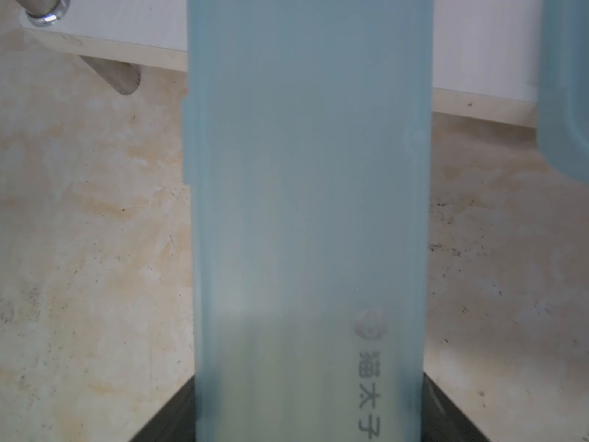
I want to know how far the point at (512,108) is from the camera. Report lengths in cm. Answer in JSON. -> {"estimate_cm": 12.2}
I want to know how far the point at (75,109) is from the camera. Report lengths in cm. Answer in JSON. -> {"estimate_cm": 24.8}
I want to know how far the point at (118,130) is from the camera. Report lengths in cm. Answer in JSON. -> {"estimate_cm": 23.5}
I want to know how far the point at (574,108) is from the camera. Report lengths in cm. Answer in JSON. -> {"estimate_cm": 10.1}
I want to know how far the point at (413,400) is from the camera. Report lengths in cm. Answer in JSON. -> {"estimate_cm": 7.0}
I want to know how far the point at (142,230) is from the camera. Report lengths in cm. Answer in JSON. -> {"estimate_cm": 21.1}
